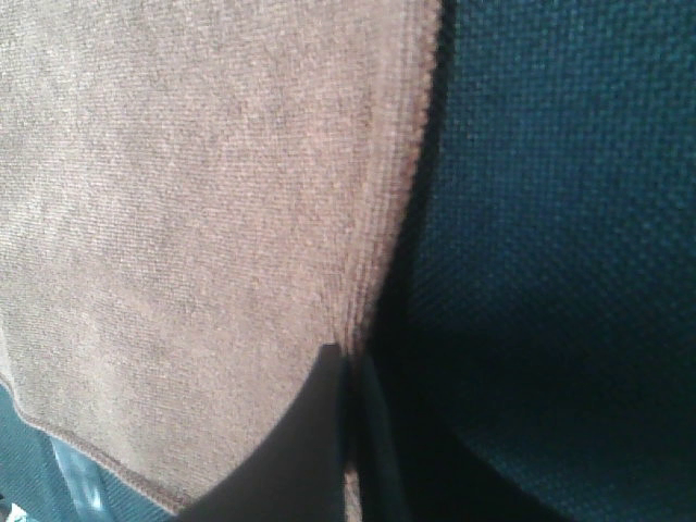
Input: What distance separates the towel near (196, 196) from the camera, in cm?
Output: 13.2 centimeters
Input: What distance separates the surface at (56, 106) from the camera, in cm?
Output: 15.3 centimeters
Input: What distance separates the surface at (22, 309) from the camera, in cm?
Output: 19.3 centimeters
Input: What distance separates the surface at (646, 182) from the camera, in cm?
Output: 8.1 centimeters
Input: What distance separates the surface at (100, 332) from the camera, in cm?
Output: 17.0 centimeters
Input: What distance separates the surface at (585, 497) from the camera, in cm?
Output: 9.8 centimeters
